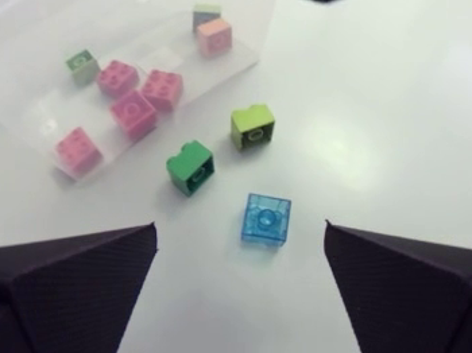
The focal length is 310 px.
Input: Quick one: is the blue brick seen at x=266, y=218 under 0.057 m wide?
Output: yes
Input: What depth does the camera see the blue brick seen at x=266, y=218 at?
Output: Maybe 0.215 m.
